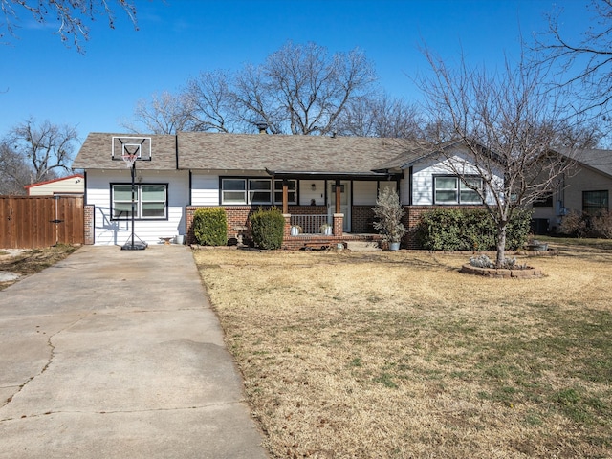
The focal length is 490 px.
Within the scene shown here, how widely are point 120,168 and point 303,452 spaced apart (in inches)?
633

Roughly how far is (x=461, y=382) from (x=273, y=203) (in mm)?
15292

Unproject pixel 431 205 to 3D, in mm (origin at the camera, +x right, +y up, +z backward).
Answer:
(4594, 891, -18078)

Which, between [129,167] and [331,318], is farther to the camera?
[129,167]

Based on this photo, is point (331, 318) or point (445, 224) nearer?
point (331, 318)

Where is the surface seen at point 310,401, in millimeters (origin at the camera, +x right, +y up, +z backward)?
(34, -1354, -3902)

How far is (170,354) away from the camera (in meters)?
5.10

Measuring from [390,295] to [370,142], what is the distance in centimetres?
1478

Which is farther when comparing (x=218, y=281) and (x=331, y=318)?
(x=218, y=281)

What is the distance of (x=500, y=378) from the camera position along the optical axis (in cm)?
445

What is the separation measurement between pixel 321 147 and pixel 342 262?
8822 mm

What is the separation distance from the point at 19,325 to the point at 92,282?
3427 mm

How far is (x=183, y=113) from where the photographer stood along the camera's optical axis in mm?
39281

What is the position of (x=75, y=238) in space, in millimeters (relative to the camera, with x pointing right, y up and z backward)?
(-8247, -324, -17672)

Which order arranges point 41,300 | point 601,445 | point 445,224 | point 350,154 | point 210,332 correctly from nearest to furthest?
point 601,445 < point 210,332 < point 41,300 < point 445,224 < point 350,154

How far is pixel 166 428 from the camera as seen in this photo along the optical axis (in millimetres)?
3381

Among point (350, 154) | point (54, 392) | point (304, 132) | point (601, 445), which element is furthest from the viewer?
point (304, 132)

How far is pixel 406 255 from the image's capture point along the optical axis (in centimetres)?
1523

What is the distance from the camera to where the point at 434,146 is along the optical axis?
12.9 metres

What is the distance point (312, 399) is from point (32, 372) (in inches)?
102

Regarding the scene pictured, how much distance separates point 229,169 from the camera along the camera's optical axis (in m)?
18.1

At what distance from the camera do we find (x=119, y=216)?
18156 millimetres

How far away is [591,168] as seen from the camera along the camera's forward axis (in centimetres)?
2359
